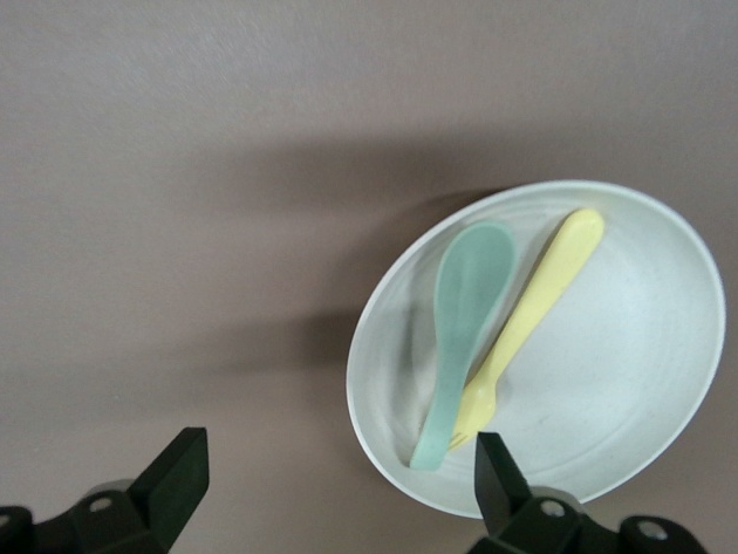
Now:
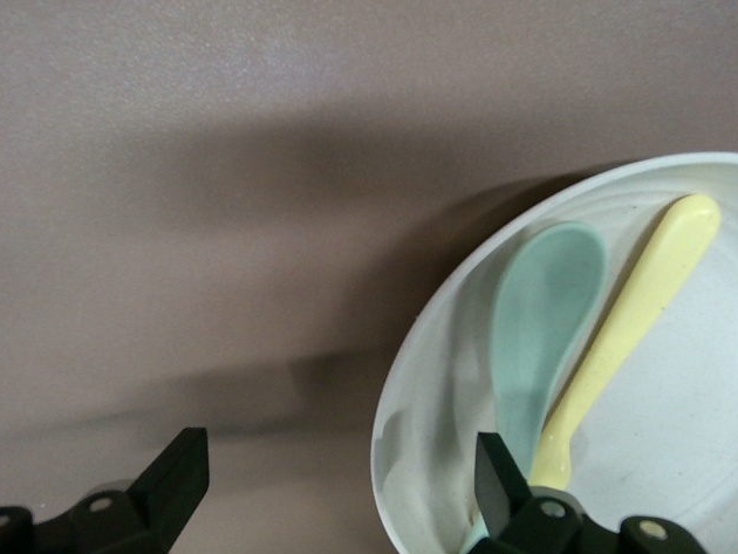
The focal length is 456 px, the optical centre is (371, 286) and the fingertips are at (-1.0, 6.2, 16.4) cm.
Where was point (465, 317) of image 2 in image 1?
[420, 284]
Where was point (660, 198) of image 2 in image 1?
[562, 209]
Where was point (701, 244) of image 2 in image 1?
[590, 244]
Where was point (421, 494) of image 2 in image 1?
[384, 414]
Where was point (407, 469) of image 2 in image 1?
[374, 393]
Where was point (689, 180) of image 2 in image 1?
[580, 199]
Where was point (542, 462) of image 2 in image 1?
[473, 398]
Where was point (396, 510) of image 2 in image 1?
[364, 420]
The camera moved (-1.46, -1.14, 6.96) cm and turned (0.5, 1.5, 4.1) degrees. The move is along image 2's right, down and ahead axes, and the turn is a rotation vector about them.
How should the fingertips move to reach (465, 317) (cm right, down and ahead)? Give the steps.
In image 1: (420, 284)
Lens distortion: small
Corrected for the turn = (420, 284) rotated by (-0.5, -1.5, -4.1) degrees = (408, 285)
Parallax in x = 408 − 465 = -57 px
Pixels from centre = 408 − 371 = 37 px
Depth = (focal length × move right − pixels from centre × move ahead) / parallax = (456 × (-1.46) − 37 × 6.96) / (-57) = (-665.76 − 257.52) / (-57) = -923.28 / (-57) = 16.2 cm
Right of the camera = (x − centre x) × depth / focal length = (465 − 371) × 16.2 / 456 = 3.3 cm
Down from the camera = (y − centre y) × depth / focal length = (317 − 286) × 16.2 / 456 = 1.1 cm
From the fingertips = (right, down, depth) − fingertips = (3.3, 1.1, 16.2) − (-1.0, 6.2, 16.4) = (4.3, -5.1, -0.2) cm
Between the fingers? no
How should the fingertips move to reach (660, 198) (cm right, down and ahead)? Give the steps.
In image 1: (562, 209)
Lens distortion: small
Corrected for the turn = (562, 209) rotated by (-0.5, -1.5, -4.1) degrees = (542, 201)
Parallax in x = 542 − 660 = -118 px
Pixels from centre = 542 − 371 = 171 px
Depth = (focal length × move right − pixels from centre × move ahead) / parallax = (456 × (-1.46) − 171 × 6.96) / (-118) = (-665.76 − 1190.16) / (-118) = -1855.92 / (-118) = 15.7 cm
Right of the camera = (x − centre x) × depth / focal length = (660 − 371) × 15.7 / 456 = 10.0 cm
Down from the camera = (y − centre y) × depth / focal length = (198 − 286) × 15.7 / 456 = -3.0 cm
From the fingertips = (right, down, depth) − fingertips = (10.0, -3.0, 15.7) − (-1.0, 6.2, 16.4) = (11.0, -9.2, -0.7) cm
Between the fingers? no
